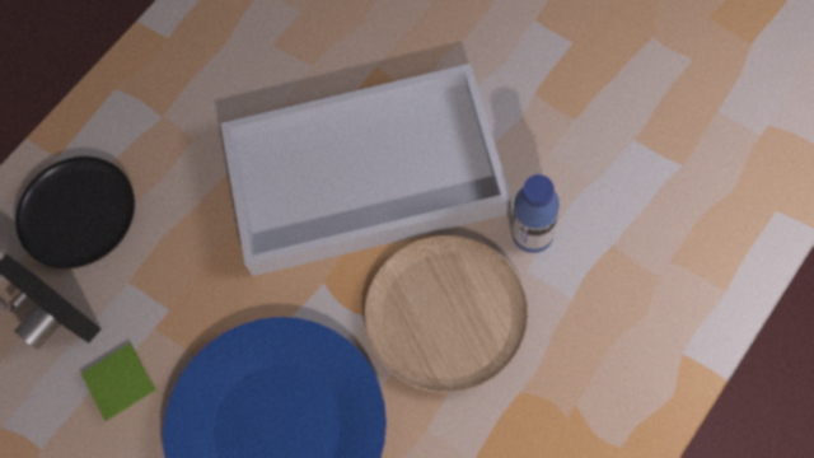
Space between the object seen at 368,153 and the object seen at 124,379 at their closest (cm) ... 15
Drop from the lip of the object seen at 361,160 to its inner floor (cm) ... 3
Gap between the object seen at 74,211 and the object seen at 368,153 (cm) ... 11
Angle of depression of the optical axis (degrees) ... 68
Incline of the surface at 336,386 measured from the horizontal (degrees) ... 19
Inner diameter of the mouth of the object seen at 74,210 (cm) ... 14
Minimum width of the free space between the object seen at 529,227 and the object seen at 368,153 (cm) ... 1
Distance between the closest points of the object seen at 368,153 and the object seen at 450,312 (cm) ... 1
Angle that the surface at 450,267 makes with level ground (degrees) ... 0
